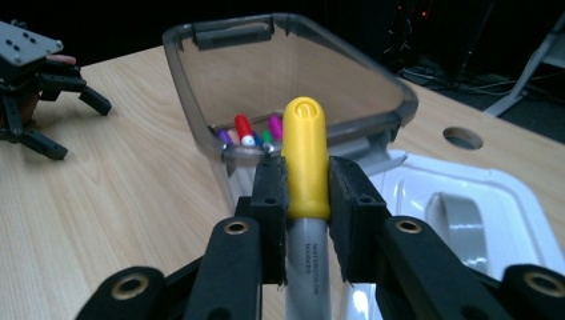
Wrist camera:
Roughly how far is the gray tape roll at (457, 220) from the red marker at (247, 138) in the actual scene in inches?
8.5 inches.
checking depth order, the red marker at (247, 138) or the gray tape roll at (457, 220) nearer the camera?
The gray tape roll.
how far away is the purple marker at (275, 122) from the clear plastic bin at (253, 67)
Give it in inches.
3.3 inches.
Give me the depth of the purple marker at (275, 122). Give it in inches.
13.5 inches.
